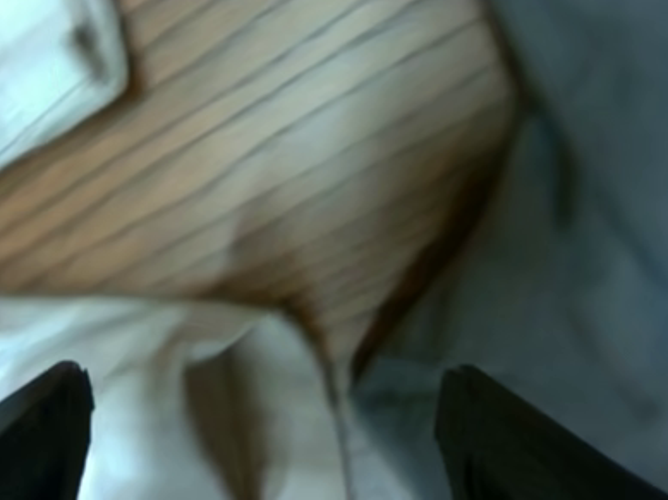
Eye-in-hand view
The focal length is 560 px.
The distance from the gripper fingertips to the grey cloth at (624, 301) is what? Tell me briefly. Around 8 centimeters, I'd say.
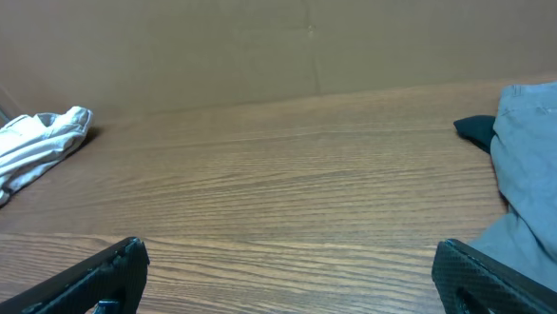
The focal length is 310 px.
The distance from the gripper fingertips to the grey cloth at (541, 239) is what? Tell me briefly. Around 25 centimeters, I'd say.
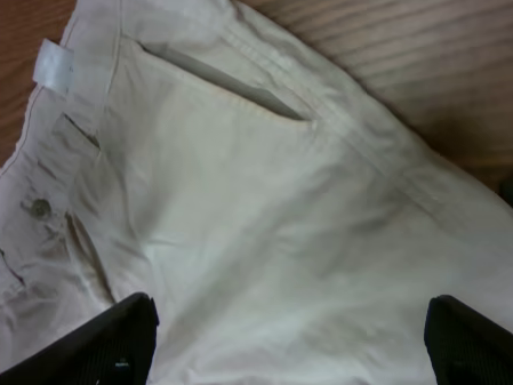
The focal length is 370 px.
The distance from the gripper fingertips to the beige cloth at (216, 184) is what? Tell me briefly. Around 18 centimeters, I'd say.
